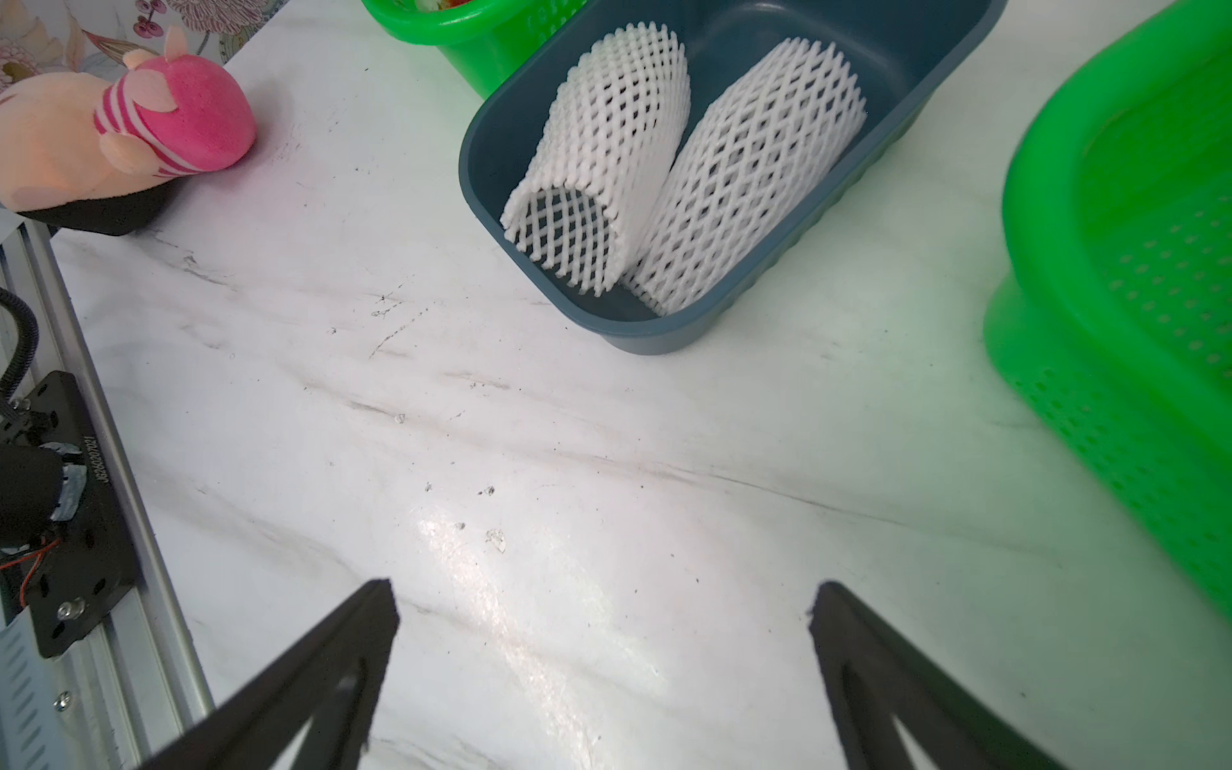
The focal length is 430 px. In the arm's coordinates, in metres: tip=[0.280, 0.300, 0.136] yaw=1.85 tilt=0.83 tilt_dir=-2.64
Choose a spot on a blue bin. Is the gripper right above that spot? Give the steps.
Blue bin: at (905, 41)
Where the gripper would land: (662, 573)
Error right in the image ≈ 0.143 m
Error up in the image ≈ 0.253 m
Image right, in the arm's axes = (cos(yaw), sin(yaw)) = (cos(1.85), sin(1.85)) = (-0.276, 0.961)
Image up, in the arm's axes = (-sin(yaw), cos(yaw)) = (-0.961, -0.276)
Move = error right × image right + error up × image up = 0.143 × (-0.276, 0.961) + 0.253 × (-0.961, -0.276) = (-0.283, 0.068) m
Goal = tip + move = (0.280, 0.300) + (-0.283, 0.068) = (-0.003, 0.368) m
Distance to move = √((-0.283)² + 0.068²) = 0.291 m
Lined up (within 0.02 m)? 0.291 ≥ 0.02, so no
